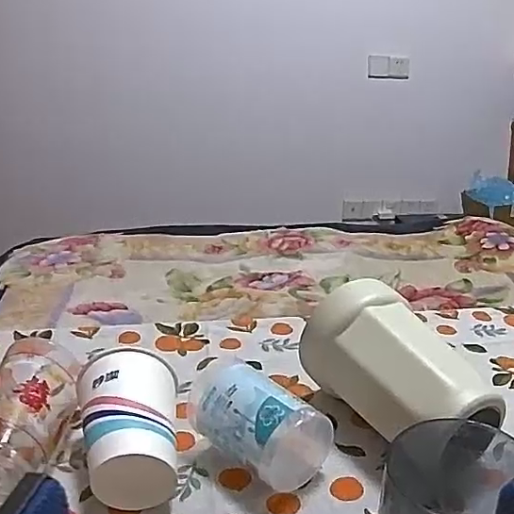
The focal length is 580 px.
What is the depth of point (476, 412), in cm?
32.2
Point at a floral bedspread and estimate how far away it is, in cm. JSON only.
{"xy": [470, 262], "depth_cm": 138.4}
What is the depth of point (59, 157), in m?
2.077
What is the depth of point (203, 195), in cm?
224.8
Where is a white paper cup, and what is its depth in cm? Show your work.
Pixel: (129, 390)
Opposite edges: (82, 429), (174, 429)
Size in the image = 174 − 82 = 92 px
Real size ≈ 5.4 cm
Depth = focal length × real size ÷ size in the image = 580 × 5.4 ÷ 92 = 34.0 cm
